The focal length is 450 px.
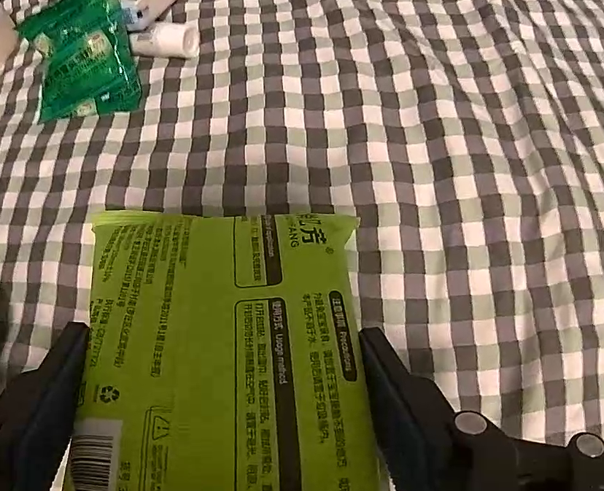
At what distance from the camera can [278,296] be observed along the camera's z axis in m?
0.113

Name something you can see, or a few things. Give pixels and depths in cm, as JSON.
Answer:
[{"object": "small tube", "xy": [166, 41], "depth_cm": 22.2}, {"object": "bright green wipes pack", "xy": [225, 306], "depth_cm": 10.7}]

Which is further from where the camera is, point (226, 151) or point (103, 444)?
point (226, 151)

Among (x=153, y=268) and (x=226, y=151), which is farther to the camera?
(x=226, y=151)

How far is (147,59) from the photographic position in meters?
0.234

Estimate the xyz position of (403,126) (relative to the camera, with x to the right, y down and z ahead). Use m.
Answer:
(0.048, -0.054, 0.200)

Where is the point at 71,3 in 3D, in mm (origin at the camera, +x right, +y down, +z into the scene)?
(-124, -135, 200)

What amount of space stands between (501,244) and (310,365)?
11.5 centimetres

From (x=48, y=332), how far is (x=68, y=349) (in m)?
0.100

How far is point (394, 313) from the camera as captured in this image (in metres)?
0.171

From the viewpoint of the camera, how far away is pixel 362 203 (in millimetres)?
189

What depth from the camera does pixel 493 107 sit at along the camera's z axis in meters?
0.201

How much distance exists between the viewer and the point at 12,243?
188 millimetres

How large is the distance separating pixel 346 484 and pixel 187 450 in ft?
0.105

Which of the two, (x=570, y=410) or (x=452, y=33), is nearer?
(x=570, y=410)

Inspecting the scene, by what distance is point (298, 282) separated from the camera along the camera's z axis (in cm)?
11.7

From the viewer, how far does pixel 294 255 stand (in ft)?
0.410

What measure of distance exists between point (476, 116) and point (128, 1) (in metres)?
0.196
